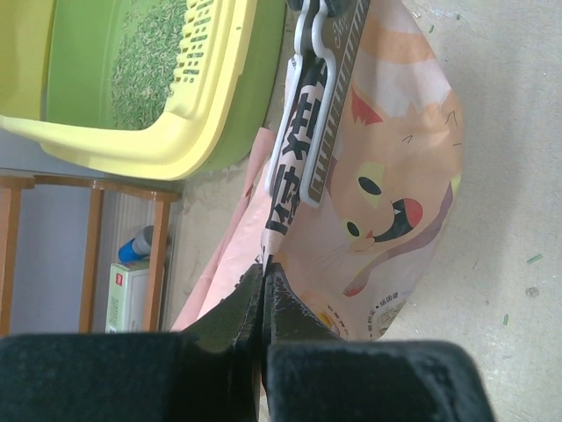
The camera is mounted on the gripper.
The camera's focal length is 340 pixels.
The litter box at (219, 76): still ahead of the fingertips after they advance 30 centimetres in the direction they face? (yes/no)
No
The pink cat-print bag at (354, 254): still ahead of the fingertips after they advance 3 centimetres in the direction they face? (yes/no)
No
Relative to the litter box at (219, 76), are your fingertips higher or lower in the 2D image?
Lower
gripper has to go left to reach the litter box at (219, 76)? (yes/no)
Yes
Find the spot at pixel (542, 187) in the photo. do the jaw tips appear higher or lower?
Lower
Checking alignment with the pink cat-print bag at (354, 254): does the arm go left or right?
right
